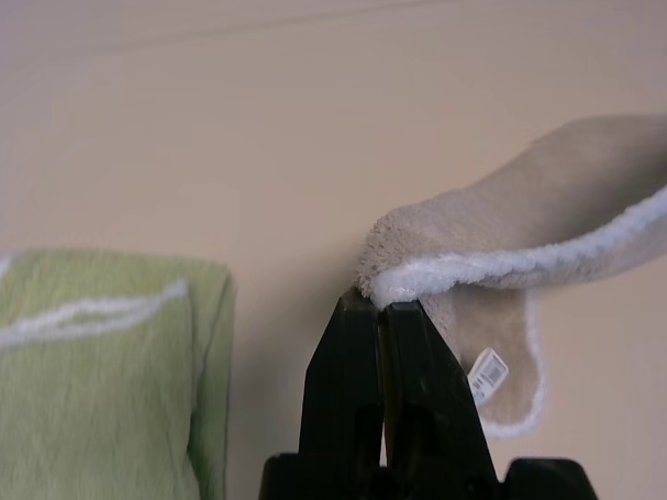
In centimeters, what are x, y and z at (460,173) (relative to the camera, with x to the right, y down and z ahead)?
(10.2, -6.1, 34.7)

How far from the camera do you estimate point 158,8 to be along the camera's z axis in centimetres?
41.1

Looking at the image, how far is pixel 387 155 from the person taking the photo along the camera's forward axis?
0.348 metres

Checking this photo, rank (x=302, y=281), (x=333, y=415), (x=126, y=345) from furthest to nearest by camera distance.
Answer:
(x=302, y=281) > (x=126, y=345) > (x=333, y=415)

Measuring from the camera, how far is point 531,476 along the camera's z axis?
6.0cm

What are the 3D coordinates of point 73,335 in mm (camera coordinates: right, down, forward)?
(-126, 42, 208)

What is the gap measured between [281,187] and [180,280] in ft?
0.381

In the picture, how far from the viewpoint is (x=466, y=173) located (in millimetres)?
347

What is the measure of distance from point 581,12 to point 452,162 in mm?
304

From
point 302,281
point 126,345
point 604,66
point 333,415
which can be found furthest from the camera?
point 604,66

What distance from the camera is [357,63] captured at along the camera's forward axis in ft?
1.319

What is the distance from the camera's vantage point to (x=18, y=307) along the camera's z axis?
22.1cm

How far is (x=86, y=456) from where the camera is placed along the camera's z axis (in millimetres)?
183

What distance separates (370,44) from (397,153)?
0.139m

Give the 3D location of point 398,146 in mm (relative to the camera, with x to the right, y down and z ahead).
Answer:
(53, -84, 354)

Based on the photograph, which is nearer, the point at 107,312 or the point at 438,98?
the point at 107,312

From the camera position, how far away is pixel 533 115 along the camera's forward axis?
15.40 inches

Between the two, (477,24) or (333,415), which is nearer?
(333,415)

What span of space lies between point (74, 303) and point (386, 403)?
0.647 ft

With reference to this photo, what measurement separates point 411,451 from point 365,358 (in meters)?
0.018

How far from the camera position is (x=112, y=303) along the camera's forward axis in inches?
8.66

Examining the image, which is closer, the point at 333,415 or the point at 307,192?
the point at 333,415

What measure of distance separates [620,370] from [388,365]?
0.259 metres
